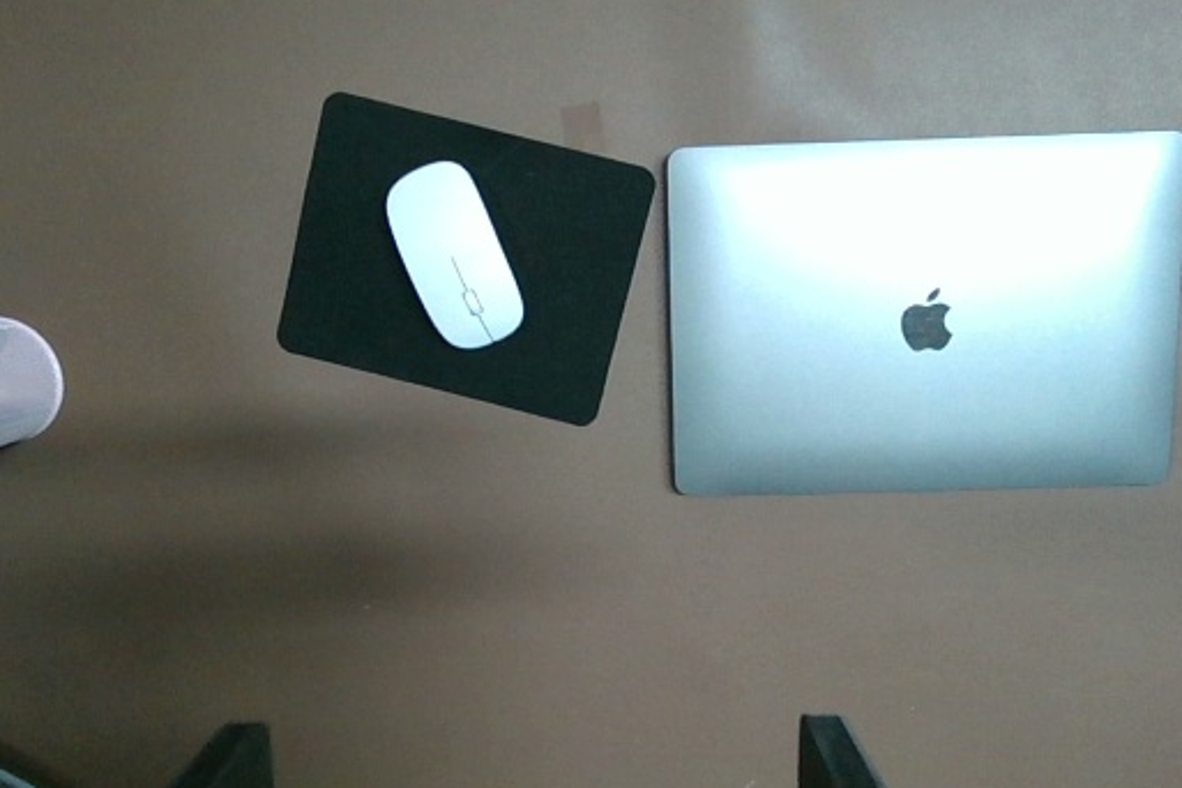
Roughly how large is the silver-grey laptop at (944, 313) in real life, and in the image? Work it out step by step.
Actual span ~ 30.3 cm
Edges: (672, 320), (1179, 307)
Span in the image = sqrt((1179 - 672)**2 + (320 - 307)**2) = 507 px
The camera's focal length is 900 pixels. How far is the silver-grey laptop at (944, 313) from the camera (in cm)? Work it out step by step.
Distance = focal length * actual span / span in the image = 900 * 30.3 / 507 = 53.8 cm
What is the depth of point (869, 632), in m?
0.57
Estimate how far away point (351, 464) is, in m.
0.57
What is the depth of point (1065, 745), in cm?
57.9
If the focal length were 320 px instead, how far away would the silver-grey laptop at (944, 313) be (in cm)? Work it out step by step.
Distance = focal length * actual span / span in the image = 320 * 30.3 / 507 = 19.1 cm
